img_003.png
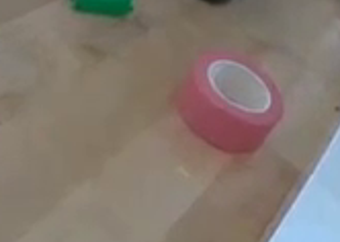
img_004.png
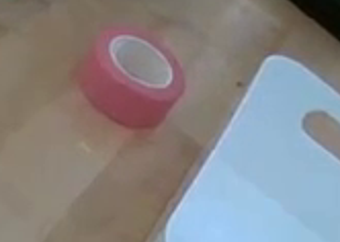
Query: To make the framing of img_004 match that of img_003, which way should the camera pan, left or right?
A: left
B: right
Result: A
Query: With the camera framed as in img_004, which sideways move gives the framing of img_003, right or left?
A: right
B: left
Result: B
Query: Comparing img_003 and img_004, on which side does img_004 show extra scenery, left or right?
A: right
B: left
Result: A
